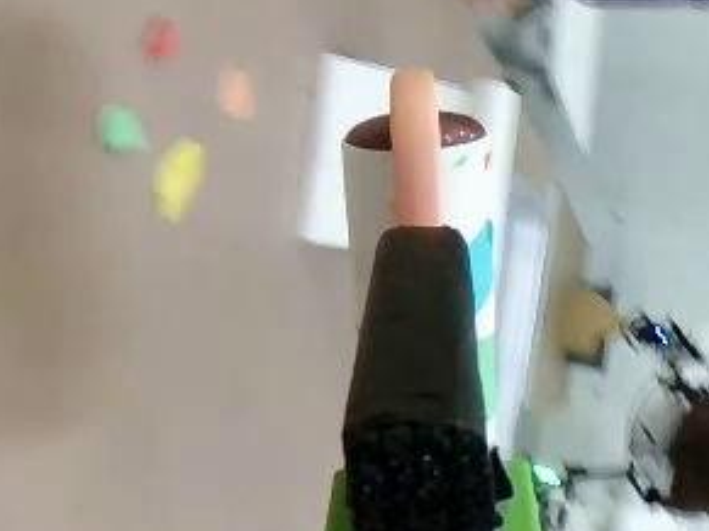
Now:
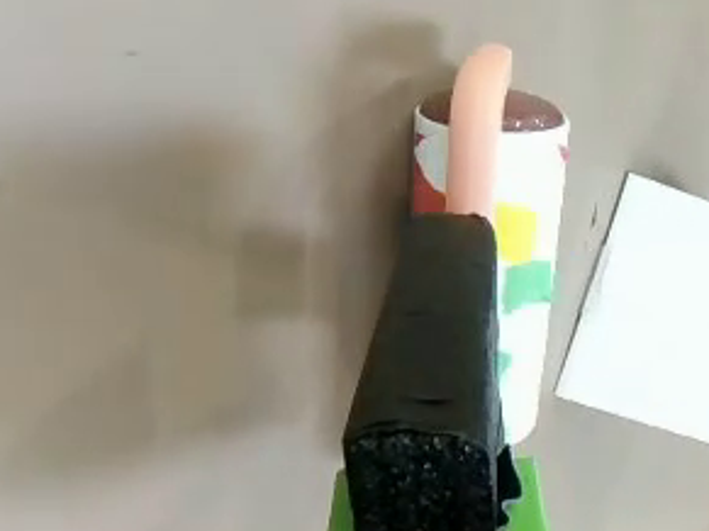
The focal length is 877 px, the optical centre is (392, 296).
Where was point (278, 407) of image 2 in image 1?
[117, 220]
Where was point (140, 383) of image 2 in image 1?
[33, 188]
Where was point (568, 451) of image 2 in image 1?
[314, 292]
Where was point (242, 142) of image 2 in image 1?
[85, 12]
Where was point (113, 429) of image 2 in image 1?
[19, 225]
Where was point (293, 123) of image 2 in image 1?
[113, 1]
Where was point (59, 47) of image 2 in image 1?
out of view
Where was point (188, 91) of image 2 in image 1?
out of view
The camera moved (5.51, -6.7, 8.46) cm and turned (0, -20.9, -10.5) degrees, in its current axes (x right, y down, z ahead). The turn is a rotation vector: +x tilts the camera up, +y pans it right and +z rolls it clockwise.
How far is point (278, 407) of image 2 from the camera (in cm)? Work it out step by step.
Same point in image 1: (117, 220)
Lens distortion: too large to triangulate
Estimated depth: about 24.5 cm
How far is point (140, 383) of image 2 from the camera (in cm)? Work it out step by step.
Same point in image 1: (33, 188)
Lens distortion: too large to triangulate
Estimated depth: about 20.5 cm
